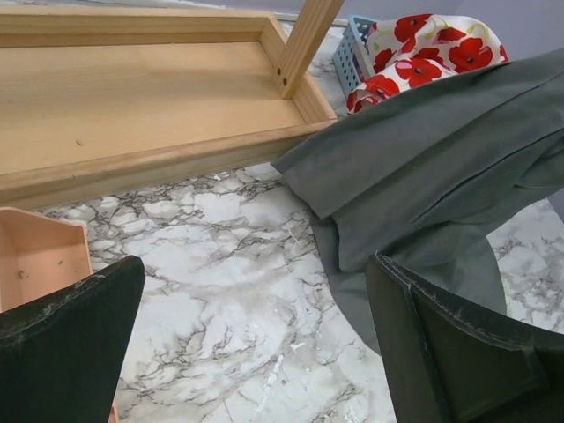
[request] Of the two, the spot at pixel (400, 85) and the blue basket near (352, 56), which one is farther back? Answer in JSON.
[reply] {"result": "blue basket near (352, 56)"}
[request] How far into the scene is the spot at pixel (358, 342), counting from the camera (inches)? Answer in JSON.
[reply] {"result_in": 17.7}
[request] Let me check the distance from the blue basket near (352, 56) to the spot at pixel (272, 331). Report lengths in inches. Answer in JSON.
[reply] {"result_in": 17.9}
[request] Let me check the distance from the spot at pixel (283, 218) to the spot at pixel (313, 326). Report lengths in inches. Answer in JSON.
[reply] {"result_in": 5.5}
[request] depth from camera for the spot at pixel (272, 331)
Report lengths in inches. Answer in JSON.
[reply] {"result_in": 16.4}
